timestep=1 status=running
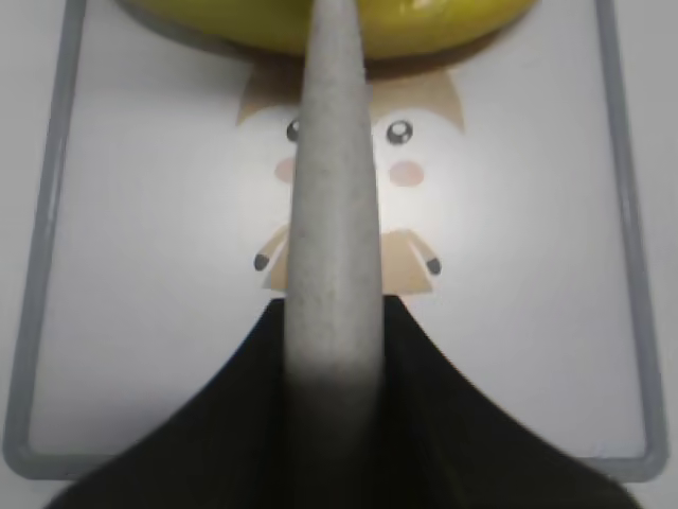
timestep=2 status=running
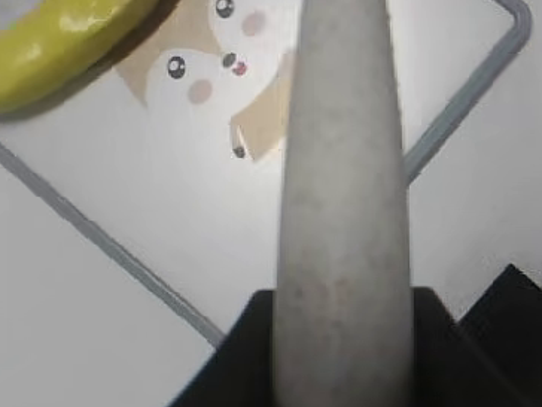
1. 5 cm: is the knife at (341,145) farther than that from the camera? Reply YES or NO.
YES
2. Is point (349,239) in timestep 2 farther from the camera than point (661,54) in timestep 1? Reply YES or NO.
NO
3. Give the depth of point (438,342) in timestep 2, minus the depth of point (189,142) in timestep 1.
-10.7 cm
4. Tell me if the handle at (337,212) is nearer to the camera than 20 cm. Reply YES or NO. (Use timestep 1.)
YES
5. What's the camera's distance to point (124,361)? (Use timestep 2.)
38.7 cm
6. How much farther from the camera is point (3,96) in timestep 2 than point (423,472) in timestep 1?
30.4 cm
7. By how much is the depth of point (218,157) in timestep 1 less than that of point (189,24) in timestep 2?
17.1 cm
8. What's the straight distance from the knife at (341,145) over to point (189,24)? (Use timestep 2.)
28.9 cm
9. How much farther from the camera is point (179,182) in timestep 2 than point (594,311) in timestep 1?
18.6 cm
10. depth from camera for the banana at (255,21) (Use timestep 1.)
18.7 cm
